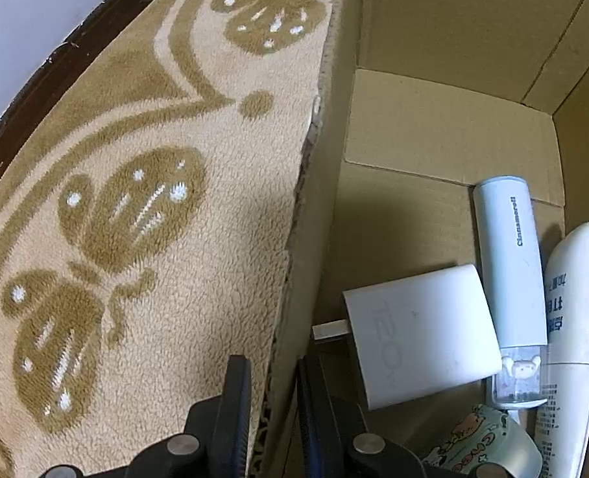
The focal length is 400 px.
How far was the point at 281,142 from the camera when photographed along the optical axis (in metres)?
0.23

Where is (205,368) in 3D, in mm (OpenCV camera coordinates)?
(-44, 64, 189)

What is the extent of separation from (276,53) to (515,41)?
0.16 m

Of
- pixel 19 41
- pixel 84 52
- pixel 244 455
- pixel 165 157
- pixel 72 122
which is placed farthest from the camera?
pixel 84 52

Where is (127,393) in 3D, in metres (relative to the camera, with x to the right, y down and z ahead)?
(-0.089, 0.082, 0.189)

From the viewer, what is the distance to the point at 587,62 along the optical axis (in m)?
0.16

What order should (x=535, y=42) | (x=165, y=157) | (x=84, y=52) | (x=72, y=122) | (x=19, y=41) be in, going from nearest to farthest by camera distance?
(x=535, y=42), (x=165, y=157), (x=72, y=122), (x=19, y=41), (x=84, y=52)

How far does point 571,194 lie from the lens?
0.18 m

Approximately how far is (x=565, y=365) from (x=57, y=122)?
14.68 inches

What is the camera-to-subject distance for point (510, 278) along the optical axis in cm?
15.6

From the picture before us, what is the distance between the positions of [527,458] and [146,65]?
13.58 inches

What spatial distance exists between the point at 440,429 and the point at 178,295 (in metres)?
0.15

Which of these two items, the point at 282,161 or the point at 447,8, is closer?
the point at 447,8

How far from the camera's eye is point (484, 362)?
0.14 m

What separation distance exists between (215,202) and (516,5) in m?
0.20

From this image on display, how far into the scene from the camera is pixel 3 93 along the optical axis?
0.78m

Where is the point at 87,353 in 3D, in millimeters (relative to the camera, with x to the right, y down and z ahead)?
(-119, 65, 202)

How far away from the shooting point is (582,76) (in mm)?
170

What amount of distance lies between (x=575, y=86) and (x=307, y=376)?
22.0 centimetres

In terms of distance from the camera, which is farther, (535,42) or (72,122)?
(72,122)

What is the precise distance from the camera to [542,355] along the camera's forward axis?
146mm

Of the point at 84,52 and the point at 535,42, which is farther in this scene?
the point at 84,52

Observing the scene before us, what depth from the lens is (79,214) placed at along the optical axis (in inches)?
9.36
